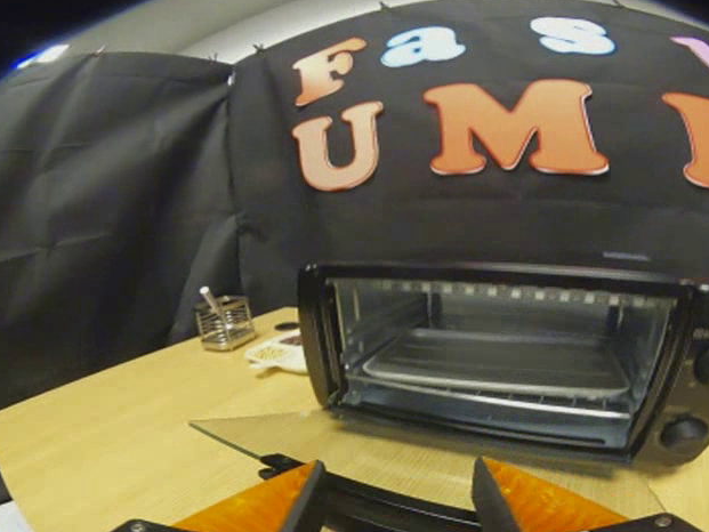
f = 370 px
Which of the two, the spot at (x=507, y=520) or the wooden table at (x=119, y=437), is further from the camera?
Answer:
The wooden table at (x=119, y=437).
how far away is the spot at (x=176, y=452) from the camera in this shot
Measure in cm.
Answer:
30.6 centimeters.
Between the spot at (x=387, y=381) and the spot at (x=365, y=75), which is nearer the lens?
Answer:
The spot at (x=387, y=381).
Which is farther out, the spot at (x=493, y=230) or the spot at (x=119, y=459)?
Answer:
The spot at (x=493, y=230).
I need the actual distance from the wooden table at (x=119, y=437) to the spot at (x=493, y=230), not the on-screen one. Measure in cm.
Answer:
83.9 centimeters.
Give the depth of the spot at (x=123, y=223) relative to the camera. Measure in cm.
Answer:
93.0 centimeters.
